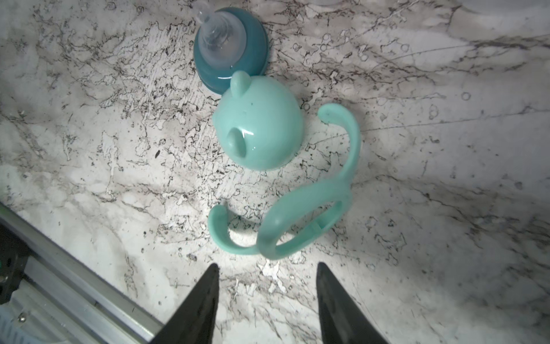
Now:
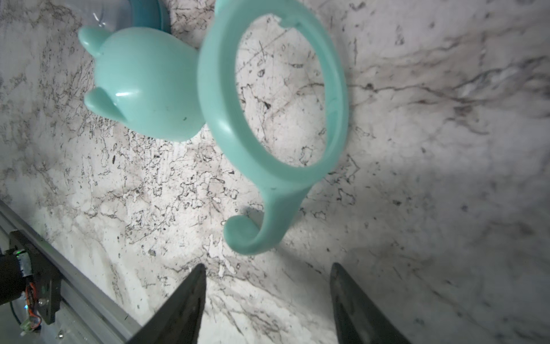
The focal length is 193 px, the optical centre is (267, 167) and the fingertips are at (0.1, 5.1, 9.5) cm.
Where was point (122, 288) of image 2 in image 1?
[139, 282]
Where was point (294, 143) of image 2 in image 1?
[364, 211]
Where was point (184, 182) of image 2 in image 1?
[250, 206]
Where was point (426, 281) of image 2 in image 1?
[428, 321]
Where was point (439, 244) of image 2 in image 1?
[441, 301]
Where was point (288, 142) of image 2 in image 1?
[360, 208]
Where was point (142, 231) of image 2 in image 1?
[183, 234]
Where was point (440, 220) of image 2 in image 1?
[445, 288]
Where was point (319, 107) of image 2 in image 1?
[390, 194]
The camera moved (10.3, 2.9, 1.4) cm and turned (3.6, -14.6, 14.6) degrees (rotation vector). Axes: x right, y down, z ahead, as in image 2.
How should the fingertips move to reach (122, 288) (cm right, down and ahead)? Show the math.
Same point in image 1: (139, 282)
Lens distortion: small
Without the rotation = (139, 282) rotated by (-3.6, 14.6, -14.6) degrees = (227, 307)
Disparity in x = 227 − 122 = 105 px
Pixels from centre = 227 − 267 = -40 px
Depth = (focal length × move right − pixels from centre × move ahead) / disparity = (193 × 10.3 − (-40) × 1.4) / 105 = (1987.9 − (-56)) / 105 = 2043.9 / 105 = 19.5 cm
Right of the camera ≈ -14.7 cm
Down from the camera ≈ 11.5 cm
From the fingertips = (right, down, depth) − fingertips = (-14.7, 11.5, 19.5) − (0.1, 5.1, 9.5) = (-14.8, 6.4, 10.0) cm
Between the fingers? no
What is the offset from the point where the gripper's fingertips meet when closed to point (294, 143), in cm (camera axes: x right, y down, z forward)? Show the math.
Same point in image 1: (364, 211)
Lens distortion: small
Without the rotation = (364, 211) rotated by (-3.6, 14.6, -14.6) degrees = (450, 195)
Disparity in x = 450 − 294 = 156 px
Pixels from centre = 450 − 267 = 183 px
Depth = (focal length × move right − pixels from centre × move ahead) / disparity = (193 × 10.3 − 183 × 1.4) / 156 = (1987.9 − 256.2) / 156 = 1731.7 / 156 = 11.1 cm
Right of the camera = (x − centre x) × depth / focal length = (294 − 267) × 11.1 / 193 = 1.6 cm
Down from the camera = (y − centre y) × depth / focal length = (143 − 167) × 11.1 / 193 = -1.4 cm
From the fingertips = (right, down, depth) − fingertips = (1.6, -1.4, 11.1) − (0.1, 5.1, 9.5) = (1.5, -6.5, 1.6) cm
Between the fingers? no
